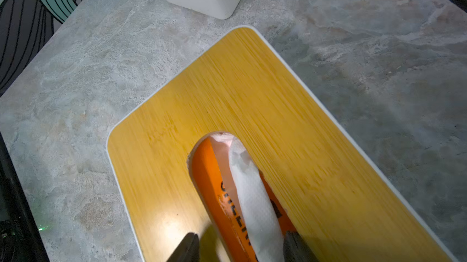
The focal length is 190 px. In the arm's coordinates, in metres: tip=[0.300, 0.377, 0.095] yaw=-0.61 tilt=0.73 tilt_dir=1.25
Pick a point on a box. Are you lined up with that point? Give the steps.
Box: at (256, 88)
Where the gripper would land if it went straight down: (239, 242)
Offset right in the image ≈ 0.009 m
Offset up in the image ≈ 0.080 m
Image right, in the arm's axes = (cos(yaw), sin(yaw)) = (cos(-0.61), sin(-0.61)) = (0.820, -0.573)
Image up, in the arm's axes = (-sin(yaw), cos(yaw)) = (0.573, 0.820)
Move = offset right × image right + offset up × image up = 0.009 × (0.820, -0.573) + 0.080 × (0.573, 0.820) = (0.053, 0.060) m
Target = tip + move = (0.300, 0.377) + (0.053, 0.060) = (0.353, 0.437) m
Distance to move = √(0.053² + 0.060²) = 0.080 m
Lined up (within 0.02 m)? 0.080 ≥ 0.02, so no
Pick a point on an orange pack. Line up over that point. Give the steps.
Orange pack: at (213, 202)
Where the gripper would land if it went straight down: (239, 242)
Offset right in the image ≈ -0.016 m
Offset up in the image ≈ 0.018 m
Image right, in the arm's axes = (cos(yaw), sin(yaw)) = (cos(-0.61), sin(-0.61)) = (0.820, -0.573)
Image up, in the arm's axes = (-sin(yaw), cos(yaw)) = (0.573, 0.820)
Move = offset right × image right + offset up × image up = -0.016 × (0.820, -0.573) + 0.018 × (0.573, 0.820) = (-0.003, 0.024) m
Target = tip + move = (0.300, 0.377) + (-0.003, 0.024) = (0.297, 0.401) m
Distance to move = √((-0.003)² + 0.024²) = 0.024 m
Lined up before moving (within 0.02 m)? 0.024 ≥ 0.02, so no
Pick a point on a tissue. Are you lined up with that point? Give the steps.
Tissue: at (253, 202)
Where the gripper would land if it went straight down: (239, 242)
Offset right in the image ≈ 0.008 m
Offset up in the image ≈ 0.019 m
Image right, in the arm's axes = (cos(yaw), sin(yaw)) = (cos(-0.61), sin(-0.61)) = (0.820, -0.573)
Image up, in the arm's axes = (-sin(yaw), cos(yaw)) = (0.573, 0.820)
Move = offset right × image right + offset up × image up = 0.008 × (0.820, -0.573) + 0.019 × (0.573, 0.820) = (0.017, 0.011) m
Target = tip + move = (0.300, 0.377) + (0.017, 0.011) = (0.317, 0.388) m
Distance to move = √(0.017² + 0.011²) = 0.02025 m
Lined up (within 0.02 m)? 0.02025 ≥ 0.02, so no
